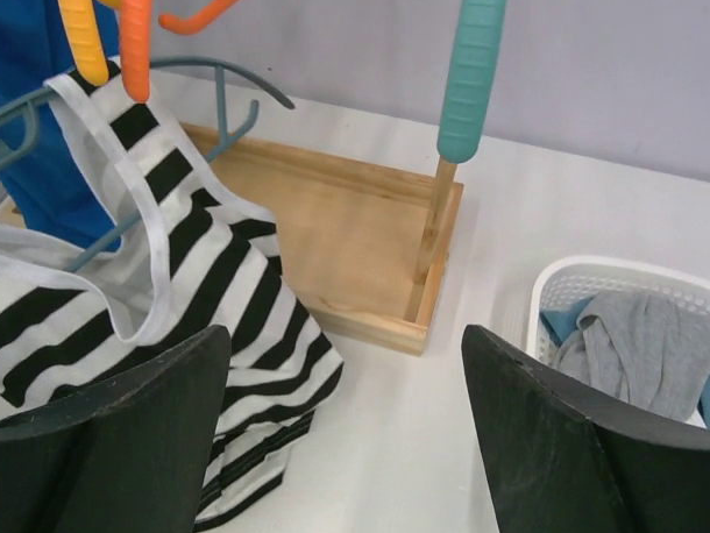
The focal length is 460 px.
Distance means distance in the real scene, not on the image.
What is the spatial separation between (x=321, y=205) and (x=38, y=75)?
35.1cm

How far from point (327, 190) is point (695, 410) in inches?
19.96

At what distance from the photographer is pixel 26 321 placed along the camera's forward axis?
0.282 m

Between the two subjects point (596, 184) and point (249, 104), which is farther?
point (249, 104)

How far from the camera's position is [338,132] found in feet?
2.444

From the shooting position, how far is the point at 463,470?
47.0 centimetres

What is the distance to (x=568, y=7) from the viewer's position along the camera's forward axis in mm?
566

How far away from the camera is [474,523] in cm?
44.4

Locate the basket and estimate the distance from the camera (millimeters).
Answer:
(589,272), 514 millimeters

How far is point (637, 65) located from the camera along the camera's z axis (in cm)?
59.7

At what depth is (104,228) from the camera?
1.728 ft

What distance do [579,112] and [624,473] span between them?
2.378 ft

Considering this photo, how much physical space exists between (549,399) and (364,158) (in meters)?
0.655

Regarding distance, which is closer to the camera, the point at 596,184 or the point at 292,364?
the point at 292,364

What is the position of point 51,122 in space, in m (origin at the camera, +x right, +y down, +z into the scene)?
(-0.302, -0.143, 0.451)

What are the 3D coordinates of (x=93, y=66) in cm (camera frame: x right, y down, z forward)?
(-10.8, -8.3, 18.8)

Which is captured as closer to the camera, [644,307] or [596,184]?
[644,307]

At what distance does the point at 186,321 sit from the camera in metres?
0.314
